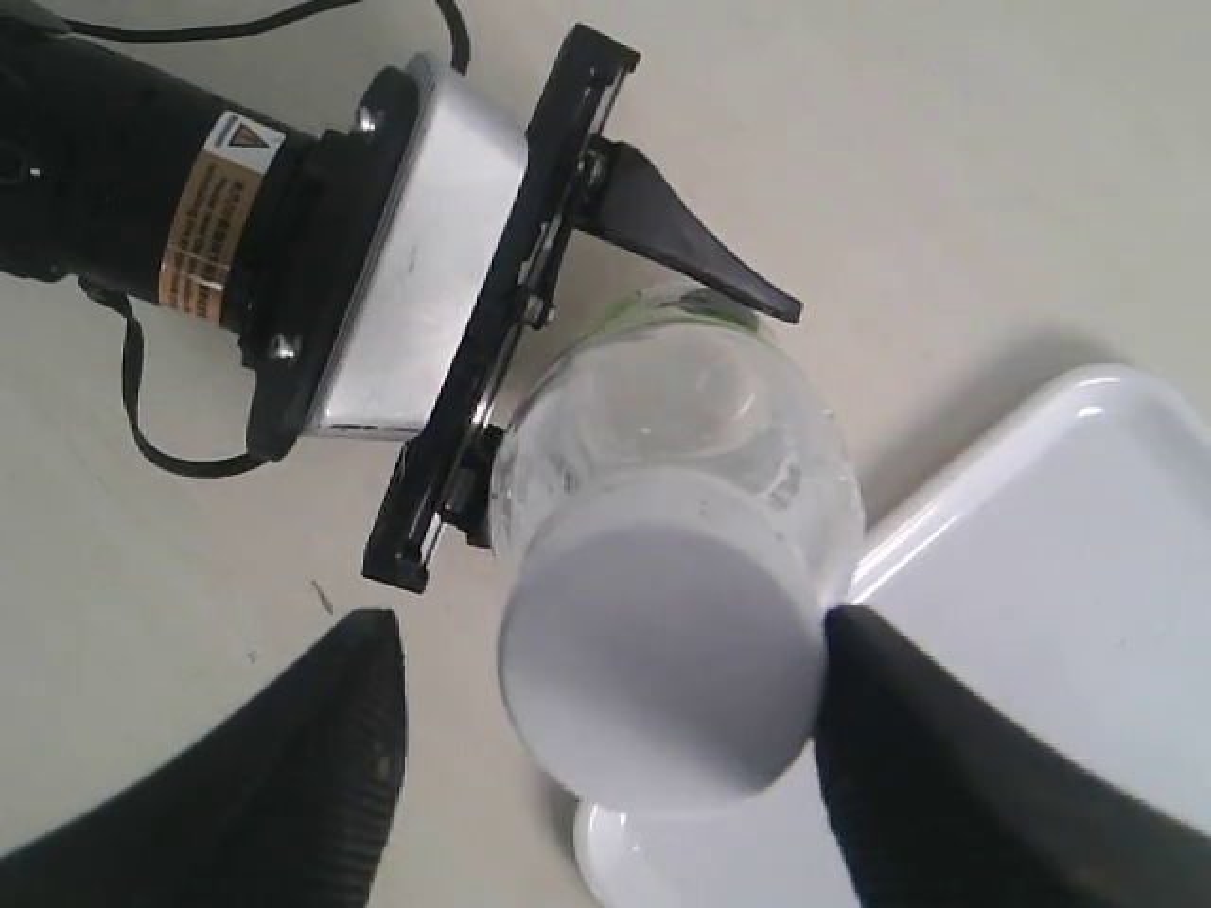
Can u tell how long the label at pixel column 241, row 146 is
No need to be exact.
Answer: 5 centimetres.
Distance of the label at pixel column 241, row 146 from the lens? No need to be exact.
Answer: 24 centimetres.
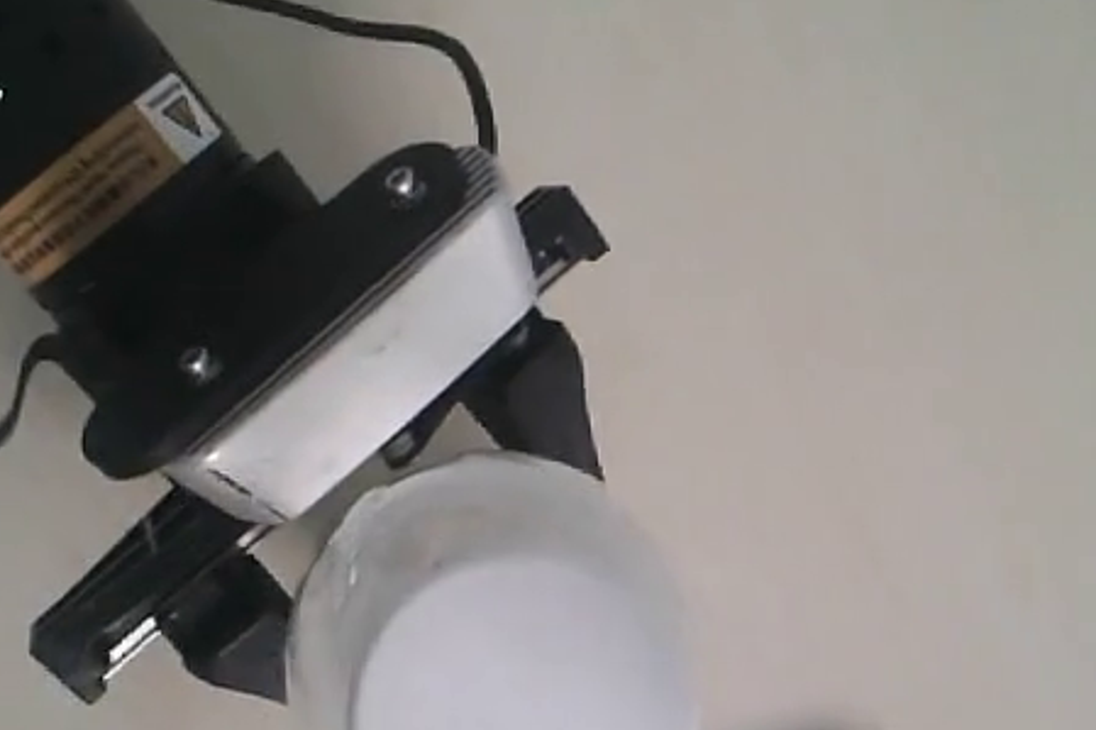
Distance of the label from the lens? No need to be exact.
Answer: 25 centimetres.
